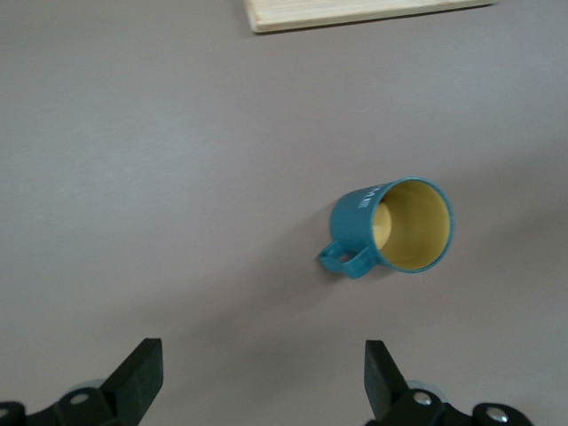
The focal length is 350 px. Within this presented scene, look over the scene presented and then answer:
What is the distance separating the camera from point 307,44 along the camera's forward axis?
36.6 centimetres

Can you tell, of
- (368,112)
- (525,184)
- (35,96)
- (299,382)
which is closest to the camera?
(35,96)

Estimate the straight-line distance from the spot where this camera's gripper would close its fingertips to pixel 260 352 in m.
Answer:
0.197

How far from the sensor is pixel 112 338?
0.308m

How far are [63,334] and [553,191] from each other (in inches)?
23.48

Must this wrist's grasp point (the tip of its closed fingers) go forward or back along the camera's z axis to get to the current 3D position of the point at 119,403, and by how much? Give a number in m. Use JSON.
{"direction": "back", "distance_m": 0.051}

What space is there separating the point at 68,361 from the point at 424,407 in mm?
312

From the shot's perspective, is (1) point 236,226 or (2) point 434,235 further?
(1) point 236,226

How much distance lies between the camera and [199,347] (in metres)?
0.329

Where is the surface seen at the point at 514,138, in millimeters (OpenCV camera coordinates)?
(297, -102, 445)

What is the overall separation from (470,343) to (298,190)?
0.287 meters

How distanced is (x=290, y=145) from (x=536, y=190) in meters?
0.345

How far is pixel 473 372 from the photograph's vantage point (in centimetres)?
41.9

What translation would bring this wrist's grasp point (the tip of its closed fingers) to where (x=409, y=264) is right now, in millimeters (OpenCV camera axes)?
(121, -20, 144)

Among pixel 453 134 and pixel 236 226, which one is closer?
pixel 236 226

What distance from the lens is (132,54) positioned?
31.7 cm

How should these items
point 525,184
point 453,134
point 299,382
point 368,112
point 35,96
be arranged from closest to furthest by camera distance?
1. point 35,96
2. point 299,382
3. point 368,112
4. point 453,134
5. point 525,184

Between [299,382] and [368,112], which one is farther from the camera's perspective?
[368,112]

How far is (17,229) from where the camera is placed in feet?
0.949

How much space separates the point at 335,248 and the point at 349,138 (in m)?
0.122

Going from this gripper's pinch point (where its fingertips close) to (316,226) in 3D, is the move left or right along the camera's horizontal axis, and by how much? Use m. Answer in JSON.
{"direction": "right", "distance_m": 0.042}

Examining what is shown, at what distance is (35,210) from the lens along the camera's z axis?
29.3 cm

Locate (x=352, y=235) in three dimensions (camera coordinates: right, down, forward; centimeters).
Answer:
(6.1, 1.7, 31.8)

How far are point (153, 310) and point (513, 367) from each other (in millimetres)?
444

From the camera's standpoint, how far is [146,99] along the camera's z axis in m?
0.320

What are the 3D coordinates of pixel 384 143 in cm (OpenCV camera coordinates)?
(11.1, -8.3, 39.1)

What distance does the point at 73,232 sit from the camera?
0.301 meters
